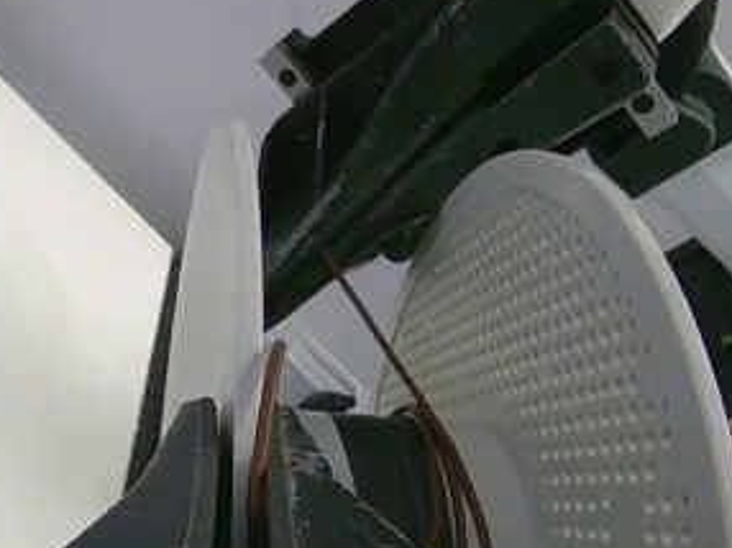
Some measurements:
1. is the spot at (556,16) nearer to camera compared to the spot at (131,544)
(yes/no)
No.
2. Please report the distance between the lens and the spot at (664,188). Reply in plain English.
Depth: 18.2 inches.
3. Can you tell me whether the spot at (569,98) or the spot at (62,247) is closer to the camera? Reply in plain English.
The spot at (569,98) is nearer.
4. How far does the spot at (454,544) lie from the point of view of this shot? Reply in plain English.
The spot at (454,544) sits about 9.3 inches away.
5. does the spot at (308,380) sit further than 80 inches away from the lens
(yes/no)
No.
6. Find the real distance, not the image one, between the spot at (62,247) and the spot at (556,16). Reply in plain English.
About 21.1 inches.
